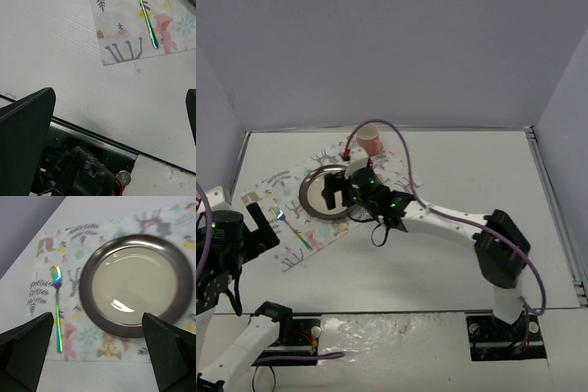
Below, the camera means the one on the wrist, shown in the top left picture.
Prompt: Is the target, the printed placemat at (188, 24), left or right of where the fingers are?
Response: Right.

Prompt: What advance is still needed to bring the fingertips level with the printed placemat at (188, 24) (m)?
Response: 0.261 metres.

